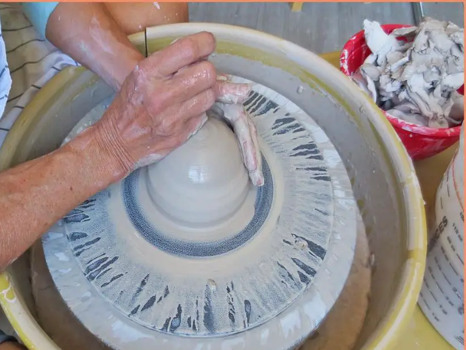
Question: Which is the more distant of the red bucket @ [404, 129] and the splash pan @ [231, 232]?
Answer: the red bucket

